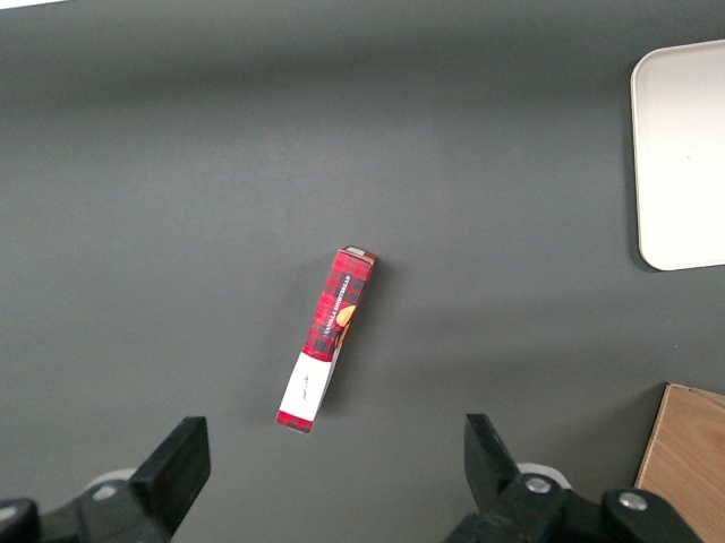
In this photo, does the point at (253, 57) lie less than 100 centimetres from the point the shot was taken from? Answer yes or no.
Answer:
yes
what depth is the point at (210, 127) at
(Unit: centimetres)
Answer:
Looks like 54.3 centimetres.
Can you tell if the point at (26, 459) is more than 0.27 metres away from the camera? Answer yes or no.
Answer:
yes
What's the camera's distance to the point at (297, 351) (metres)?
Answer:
Maybe 0.572 metres.
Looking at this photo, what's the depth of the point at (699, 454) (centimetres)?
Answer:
Roughly 48.6 centimetres.
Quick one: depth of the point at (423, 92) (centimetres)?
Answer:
52.8 centimetres or so.
